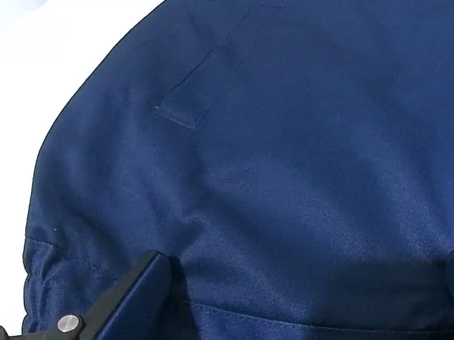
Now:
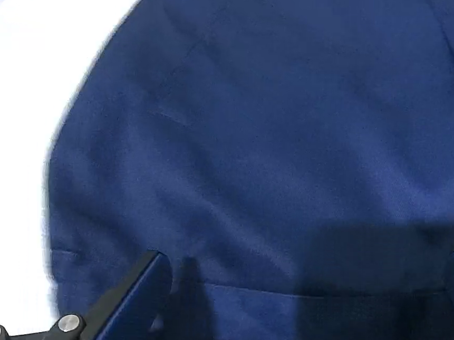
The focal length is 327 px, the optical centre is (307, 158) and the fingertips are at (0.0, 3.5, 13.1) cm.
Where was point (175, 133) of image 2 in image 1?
[178, 136]
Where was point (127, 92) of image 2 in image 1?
[133, 91]
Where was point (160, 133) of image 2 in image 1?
[162, 134]
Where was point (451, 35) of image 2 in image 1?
out of view
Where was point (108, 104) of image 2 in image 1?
[112, 101]
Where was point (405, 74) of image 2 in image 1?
[435, 78]
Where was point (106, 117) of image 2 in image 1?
[108, 114]
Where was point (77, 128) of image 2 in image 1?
[76, 121]
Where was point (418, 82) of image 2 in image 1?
[449, 88]
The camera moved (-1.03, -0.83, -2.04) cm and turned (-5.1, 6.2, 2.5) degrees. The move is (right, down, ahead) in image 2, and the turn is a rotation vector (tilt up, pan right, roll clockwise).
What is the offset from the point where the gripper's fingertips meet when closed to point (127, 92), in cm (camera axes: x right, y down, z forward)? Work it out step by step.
Match in image 1: (133, 91)
Lens distortion: large, but it mostly cancels out here
Without the rotation = (133, 91) rotated by (5.1, -6.2, -2.5) degrees = (76, 63)
Disparity in x = 76 - 127 = -51 px
Pixels from centre = 76 - 307 = -231 px
Depth = (focal length × move right - pixels from centre × move ahead) / disparity = (327 × (-1.03) - (-231) × (-2.04)) / (-51) = (-336.81 - 471.24) / (-51) = -808.05 / (-51) = 15.8 cm
Right of the camera ≈ -9.9 cm
Down from the camera ≈ -3.6 cm
Offset = (right, down, depth) - fingertips = (-9.9, -3.6, 15.8) - (0.0, 3.5, 13.1) = (-9.9, -7.1, 2.7) cm
Is that point where the fingertips would close? no
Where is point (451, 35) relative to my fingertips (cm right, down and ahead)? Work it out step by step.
Match in image 1: out of view, so can't triangulate
Depth by eye ≈ 19.2 cm
Right of the camera ≈ 9.6 cm
Down from the camera ≈ -8.2 cm
Offset = (right, down, depth) - fingertips = (9.6, -8.2, 19.2) - (0.0, 3.5, 13.1) = (9.6, -11.7, 6.1) cm
Is that point where the fingertips would close? no
